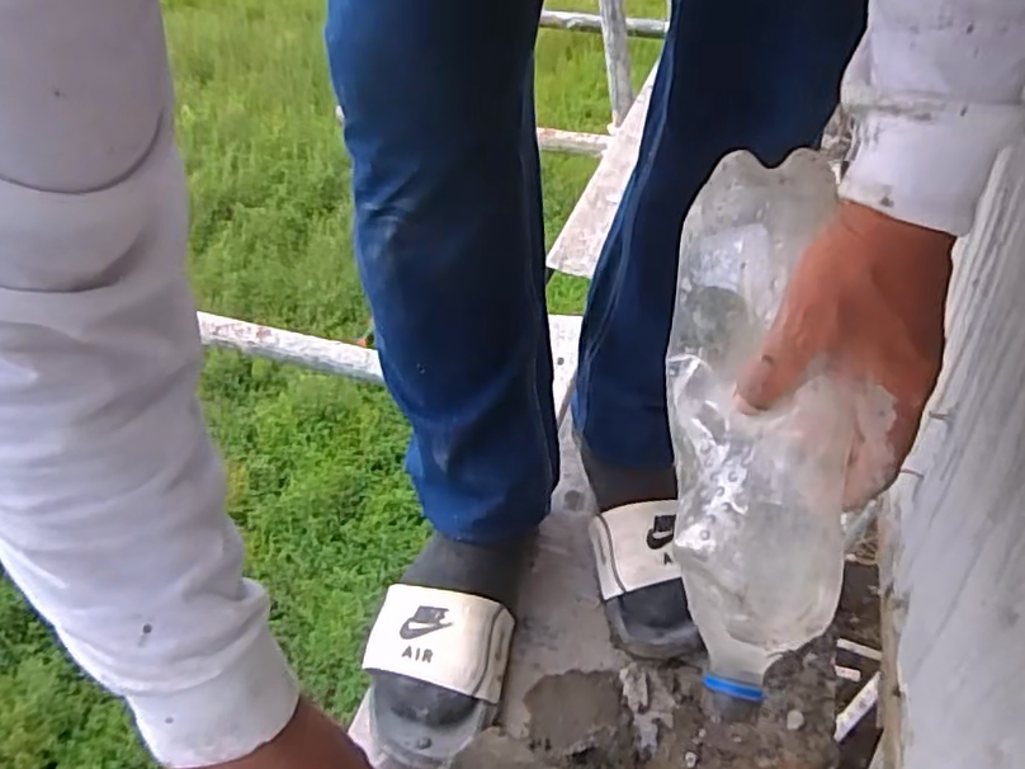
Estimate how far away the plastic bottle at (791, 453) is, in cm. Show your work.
Edge pixels: (735, 152), (760, 691)
Physical size ≈ 28.4 cm
Size in the image = √((760 − 735)² + (691 − 152)²) = 540 px
Focal length ≈ 780 px
Depth = focal length × physical size ÷ size in the image = 780 × 28.4 ÷ 540 = 41.0 cm
